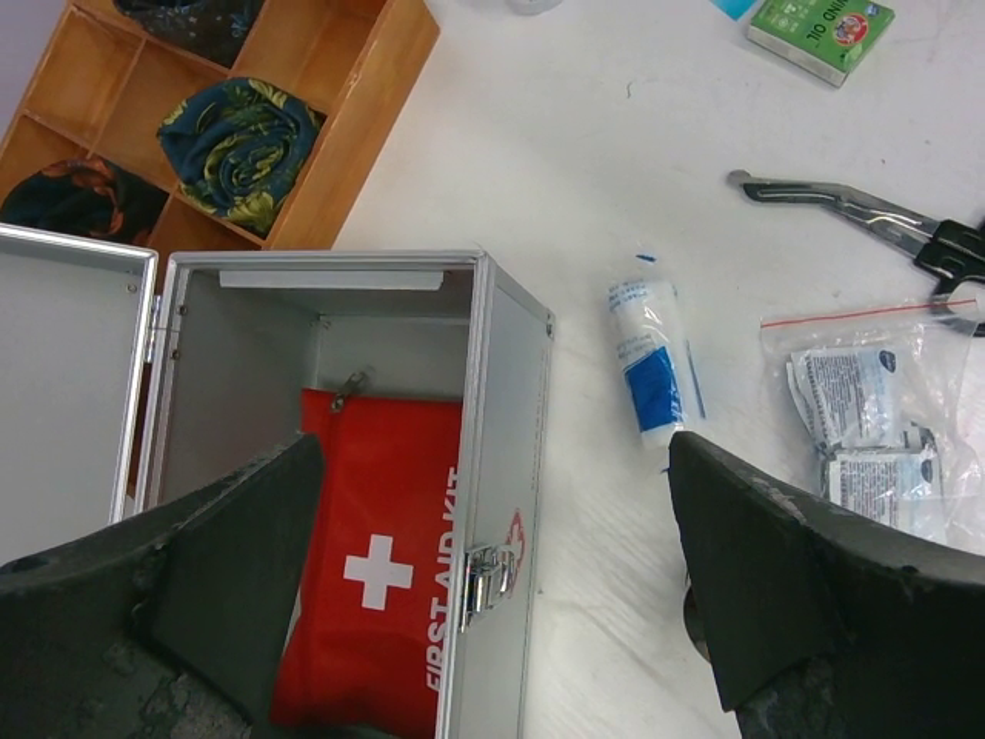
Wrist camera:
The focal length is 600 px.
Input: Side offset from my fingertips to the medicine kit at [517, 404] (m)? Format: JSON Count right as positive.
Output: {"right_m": 0.010}
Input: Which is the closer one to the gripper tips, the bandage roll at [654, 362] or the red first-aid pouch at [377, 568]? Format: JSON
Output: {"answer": "bandage roll"}
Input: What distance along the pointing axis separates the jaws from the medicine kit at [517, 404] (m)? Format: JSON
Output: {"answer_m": 0.083}
